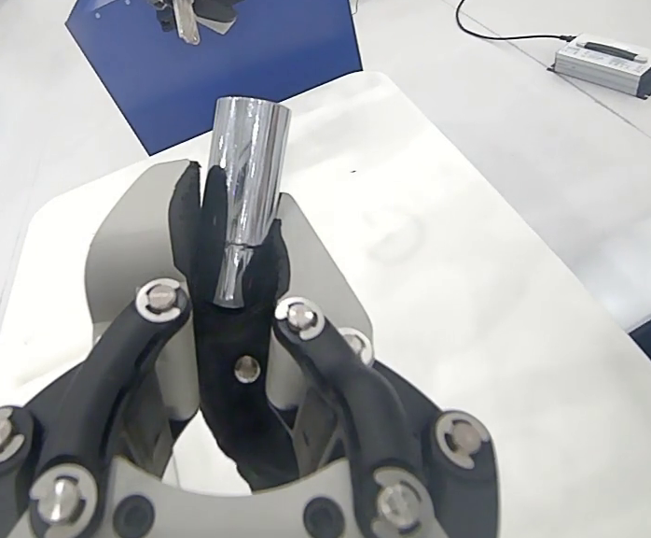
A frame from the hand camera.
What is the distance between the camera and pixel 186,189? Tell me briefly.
Estimated at 11.4 cm.
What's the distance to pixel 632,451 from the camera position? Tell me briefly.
33.0 cm.
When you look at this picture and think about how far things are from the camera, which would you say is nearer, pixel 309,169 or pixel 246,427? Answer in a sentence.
Pixel 246,427 is nearer.
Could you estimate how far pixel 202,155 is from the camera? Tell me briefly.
Approximately 62.8 cm.
